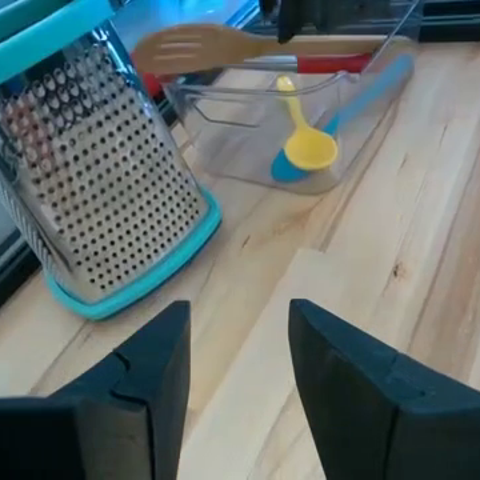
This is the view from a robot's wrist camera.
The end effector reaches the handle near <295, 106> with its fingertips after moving 6cm to the right, 4cm up and 27cm forward.
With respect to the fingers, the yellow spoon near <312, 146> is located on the right.
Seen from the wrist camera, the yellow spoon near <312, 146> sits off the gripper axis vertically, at 1cm up.
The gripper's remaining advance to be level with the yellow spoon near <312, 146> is 27cm.
